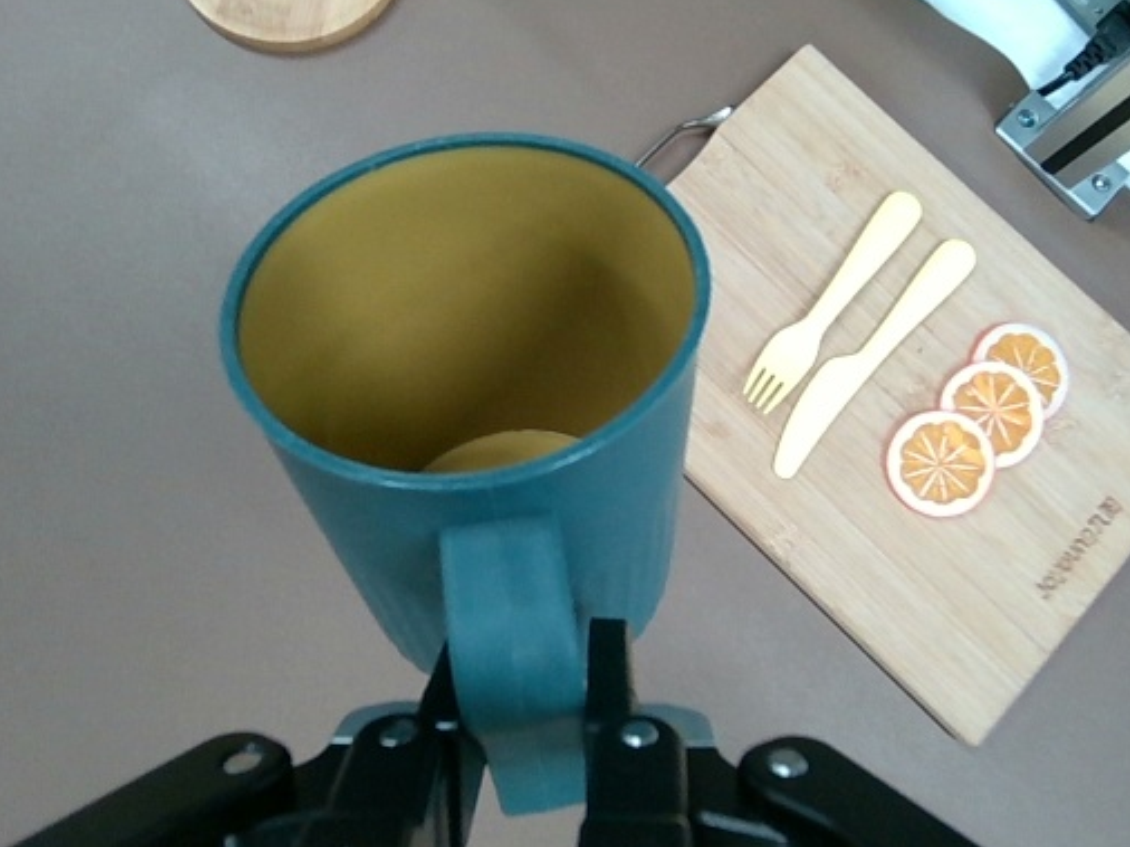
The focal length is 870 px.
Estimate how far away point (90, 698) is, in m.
0.431
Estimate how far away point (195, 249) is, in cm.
48.2
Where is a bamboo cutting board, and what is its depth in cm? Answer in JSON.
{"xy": [959, 602], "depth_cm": 45.9}
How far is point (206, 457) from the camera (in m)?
0.460
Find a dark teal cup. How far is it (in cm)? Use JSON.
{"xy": [463, 327], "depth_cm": 19.6}
